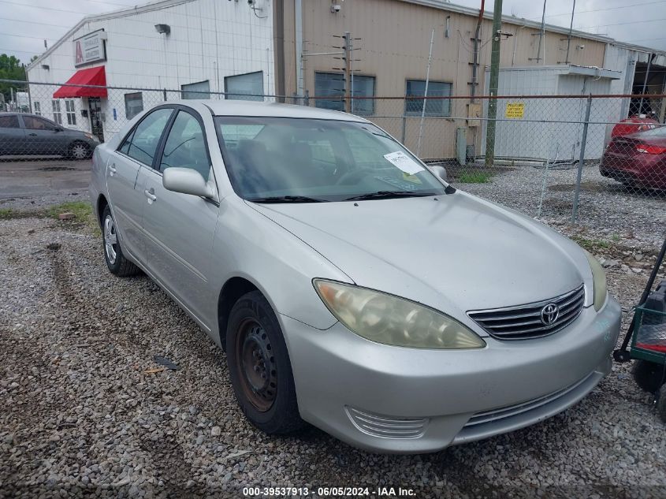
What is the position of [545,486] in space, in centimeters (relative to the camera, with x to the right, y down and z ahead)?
(93, 104, 228)

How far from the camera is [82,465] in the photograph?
234 cm

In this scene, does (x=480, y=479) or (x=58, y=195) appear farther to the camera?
(x=58, y=195)

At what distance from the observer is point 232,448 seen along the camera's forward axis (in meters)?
2.48

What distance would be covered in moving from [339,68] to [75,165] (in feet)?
26.0

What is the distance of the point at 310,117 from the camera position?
3.64 m

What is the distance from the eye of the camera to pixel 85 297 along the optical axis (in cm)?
434

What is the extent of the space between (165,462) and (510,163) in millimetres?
14324

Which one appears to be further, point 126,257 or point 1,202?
point 1,202

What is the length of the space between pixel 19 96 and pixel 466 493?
1540 inches

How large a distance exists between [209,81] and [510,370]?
14.3 metres

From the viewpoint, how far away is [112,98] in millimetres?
20047

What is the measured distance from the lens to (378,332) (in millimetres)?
2004

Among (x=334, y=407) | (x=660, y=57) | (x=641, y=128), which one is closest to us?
(x=334, y=407)

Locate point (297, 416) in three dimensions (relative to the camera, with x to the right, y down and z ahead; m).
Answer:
(-0.16, 0.75, 2.33)

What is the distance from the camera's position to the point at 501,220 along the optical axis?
3080 millimetres

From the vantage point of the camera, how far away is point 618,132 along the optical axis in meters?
12.0

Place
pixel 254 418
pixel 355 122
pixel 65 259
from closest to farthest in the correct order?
1. pixel 254 418
2. pixel 355 122
3. pixel 65 259

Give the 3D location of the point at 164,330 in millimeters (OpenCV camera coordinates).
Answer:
(-1214, 584, 3750)

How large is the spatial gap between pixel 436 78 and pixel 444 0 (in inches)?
86.2

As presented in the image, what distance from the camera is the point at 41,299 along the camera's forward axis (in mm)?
4277

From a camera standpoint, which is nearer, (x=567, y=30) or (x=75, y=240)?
(x=75, y=240)

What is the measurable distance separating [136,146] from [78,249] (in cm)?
213
